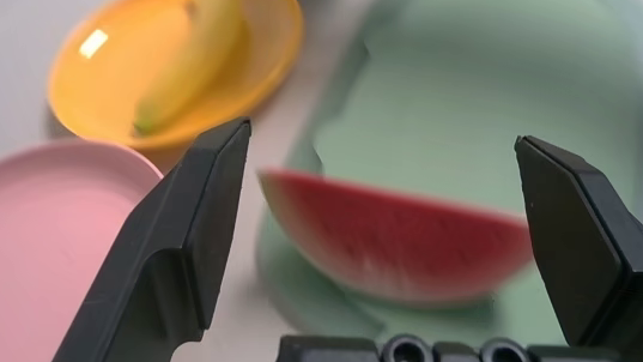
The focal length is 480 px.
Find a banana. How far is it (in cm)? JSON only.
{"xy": [218, 23], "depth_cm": 36.4}
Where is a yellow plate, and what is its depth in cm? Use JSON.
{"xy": [107, 65], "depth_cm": 38.8}
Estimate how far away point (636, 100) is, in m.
0.29
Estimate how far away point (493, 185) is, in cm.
26.8
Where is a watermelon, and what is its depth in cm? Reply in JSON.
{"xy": [405, 248], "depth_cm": 20.6}
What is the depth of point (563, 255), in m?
0.10
